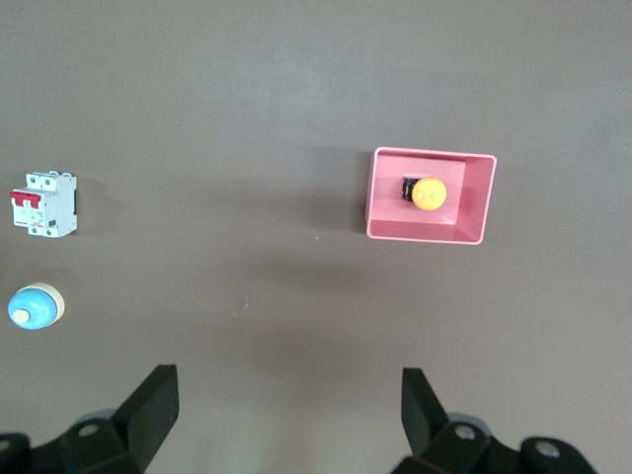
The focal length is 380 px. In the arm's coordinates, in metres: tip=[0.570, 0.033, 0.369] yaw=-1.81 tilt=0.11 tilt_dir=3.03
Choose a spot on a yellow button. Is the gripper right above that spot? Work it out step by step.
Yellow button: at (429, 190)
Going straight down, the gripper lands at: (304, 221)
Gap right in the picture: about 0.147 m
Gap up in the picture: about 0.049 m
Picture right, in the arm's axes = (cos(yaw), sin(yaw)) = (cos(-1.81), sin(-1.81)) = (-0.237, -0.972)
Picture up, in the arm's axes = (-sin(yaw), cos(yaw)) = (0.972, -0.237)
Move = gap right * picture right + gap up * picture up = 0.147 * (-0.237, -0.972) + 0.049 * (0.972, -0.237) = (0.013, -0.154) m
Goal = tip + move = (0.570, 0.033) + (0.013, -0.154) = (0.583, -0.121) m
Distance to move = sqrt(0.013^2 + (-0.154)^2) = 0.155 m
Lined up (within 0.02 m)? 0.155 >= 0.02, so no
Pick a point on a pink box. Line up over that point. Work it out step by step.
Pink box: at (393, 219)
Going straight down, the gripper lands at: (304, 221)
Gap right in the picture: about 0.123 m
Gap up in the picture: about 0.000 m
Picture right, in the arm's axes = (cos(yaw), sin(yaw)) = (cos(-1.81), sin(-1.81)) = (-0.237, -0.972)
Picture up, in the arm's axes = (-sin(yaw), cos(yaw)) = (0.972, -0.237)
Move = gap right * picture right + gap up * picture up = 0.123 * (-0.237, -0.972) + 0.000 * (0.972, -0.237) = (-0.029, -0.120) m
Goal = tip + move = (0.570, 0.033) + (-0.029, -0.120) = (0.541, -0.087) m
Distance to move = sqrt((-0.029)^2 + (-0.120)^2) = 0.123 m
Already lined up (within 0.02 m)? 0.123 >= 0.02, so no
